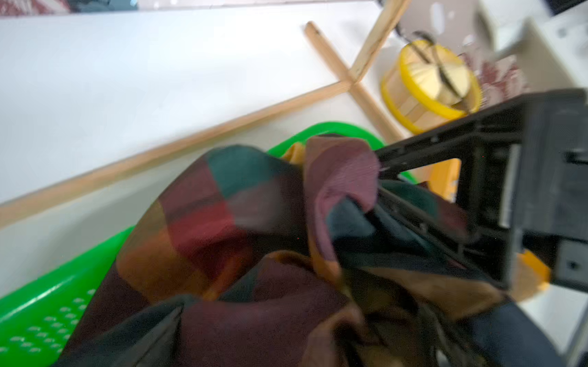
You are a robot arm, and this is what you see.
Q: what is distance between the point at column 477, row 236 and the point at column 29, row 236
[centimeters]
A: 33.6 cm
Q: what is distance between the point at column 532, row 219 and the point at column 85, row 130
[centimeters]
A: 37.4 cm
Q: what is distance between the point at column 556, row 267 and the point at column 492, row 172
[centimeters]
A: 4.0 cm
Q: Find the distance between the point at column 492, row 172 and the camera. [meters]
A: 0.086 m
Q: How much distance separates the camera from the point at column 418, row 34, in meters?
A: 0.443 m
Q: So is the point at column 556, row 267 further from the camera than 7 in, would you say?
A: No
